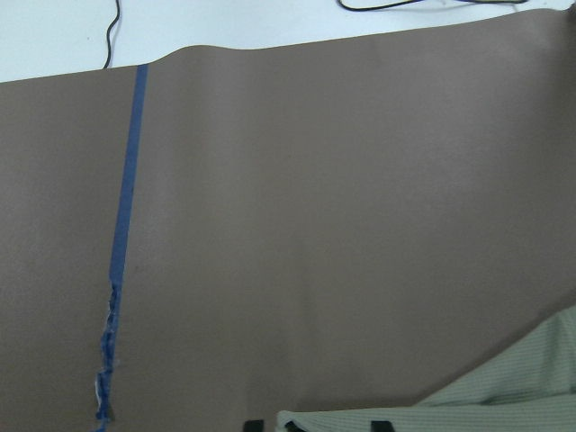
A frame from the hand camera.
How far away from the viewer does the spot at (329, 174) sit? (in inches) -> The depth is 11.7 in.
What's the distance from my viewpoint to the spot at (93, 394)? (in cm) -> Looks like 24.3 cm.
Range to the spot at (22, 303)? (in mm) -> Maybe 273 mm.
